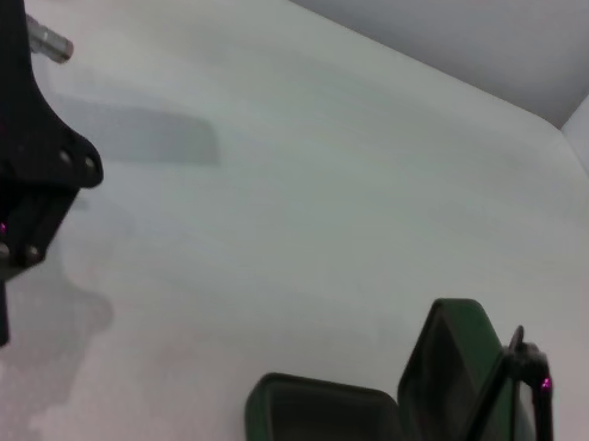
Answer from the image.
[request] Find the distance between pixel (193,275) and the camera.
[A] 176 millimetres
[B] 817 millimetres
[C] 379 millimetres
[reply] [C]
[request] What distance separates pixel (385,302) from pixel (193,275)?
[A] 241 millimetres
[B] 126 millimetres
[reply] [B]
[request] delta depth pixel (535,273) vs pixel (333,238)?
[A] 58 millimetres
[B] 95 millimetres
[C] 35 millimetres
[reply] [B]
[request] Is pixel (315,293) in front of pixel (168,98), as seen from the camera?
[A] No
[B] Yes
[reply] [B]
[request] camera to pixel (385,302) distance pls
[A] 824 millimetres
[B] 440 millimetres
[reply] [B]
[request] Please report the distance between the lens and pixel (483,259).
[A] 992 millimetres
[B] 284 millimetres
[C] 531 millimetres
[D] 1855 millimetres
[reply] [C]
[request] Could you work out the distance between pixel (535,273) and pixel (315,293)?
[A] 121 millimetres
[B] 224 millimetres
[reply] [B]
